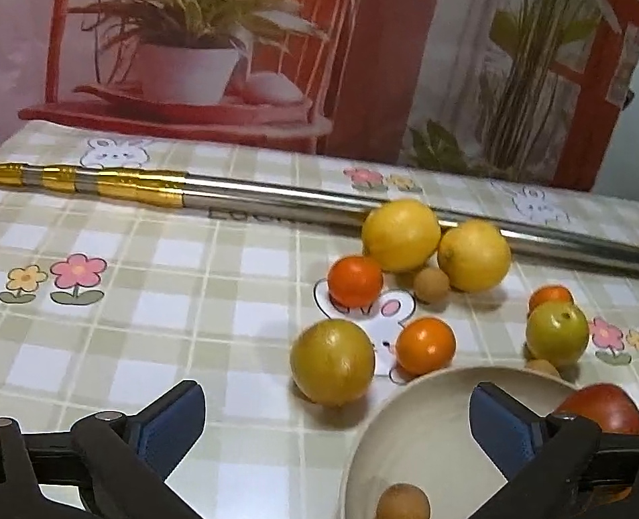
### Estimate the camera's range to the spot at pixel (288, 35). A rough figure will do.
Maybe 632 millimeters.

### Estimate the camera's range to the small brown fruit at pixel (401, 508). A rough figure will do.
Maybe 201 millimeters.

### Estimate the camera's range to the spot at pixel (584, 167). A rough figure will do.
Maybe 798 millimeters.

### Estimate the camera's range to the spot at pixel (631, 363). A rough figure will do.
Maybe 342 millimeters.

### Estimate the camera's range to the spot at pixel (108, 247). A rough figure will do.
Maybe 356 millimeters.

### Estimate the camera's range to the spot at pixel (527, 195). A rough figure will do.
Maybe 560 millimeters.

